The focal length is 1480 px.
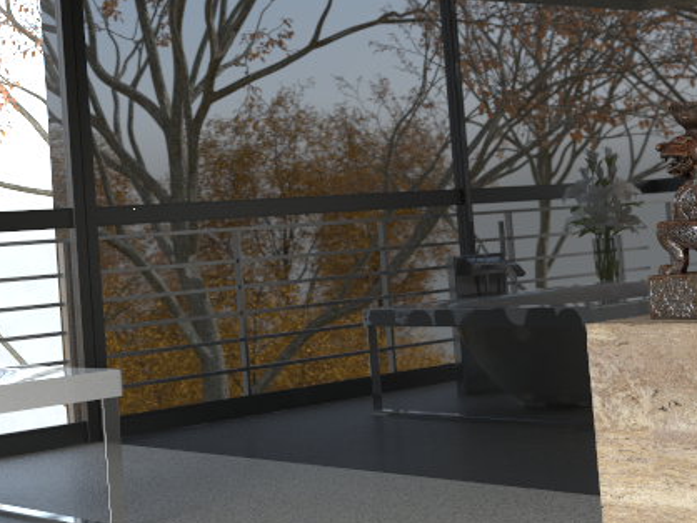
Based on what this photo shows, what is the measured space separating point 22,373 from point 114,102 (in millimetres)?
2174

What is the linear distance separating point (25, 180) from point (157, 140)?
2637 millimetres

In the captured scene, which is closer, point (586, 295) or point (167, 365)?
point (586, 295)

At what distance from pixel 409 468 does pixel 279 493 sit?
51 cm

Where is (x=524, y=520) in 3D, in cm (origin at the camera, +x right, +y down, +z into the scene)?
(51, 75, 446)

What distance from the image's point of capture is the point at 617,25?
459 cm

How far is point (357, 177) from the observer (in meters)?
5.46

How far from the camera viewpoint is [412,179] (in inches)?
207

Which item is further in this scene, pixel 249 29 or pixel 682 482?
pixel 249 29

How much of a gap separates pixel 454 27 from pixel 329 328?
1.27 metres

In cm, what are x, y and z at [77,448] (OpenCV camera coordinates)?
(-121, 84, 660)

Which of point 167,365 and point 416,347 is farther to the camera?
point 167,365

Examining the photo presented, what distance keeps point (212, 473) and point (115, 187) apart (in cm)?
155

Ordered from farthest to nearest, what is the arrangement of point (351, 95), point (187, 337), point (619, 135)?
point (187, 337)
point (351, 95)
point (619, 135)

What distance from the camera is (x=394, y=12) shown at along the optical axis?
5263mm

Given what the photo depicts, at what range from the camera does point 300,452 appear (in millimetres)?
5787

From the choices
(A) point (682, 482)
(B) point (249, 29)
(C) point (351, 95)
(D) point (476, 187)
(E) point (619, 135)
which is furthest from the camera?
(B) point (249, 29)

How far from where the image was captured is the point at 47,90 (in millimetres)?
10922

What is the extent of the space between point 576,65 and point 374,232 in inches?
42.0

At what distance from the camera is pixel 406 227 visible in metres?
5.30

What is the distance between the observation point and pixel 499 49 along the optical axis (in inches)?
194

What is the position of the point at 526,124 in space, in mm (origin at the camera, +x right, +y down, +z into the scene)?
(576, -451, 4879)

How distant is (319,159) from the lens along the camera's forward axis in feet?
18.4
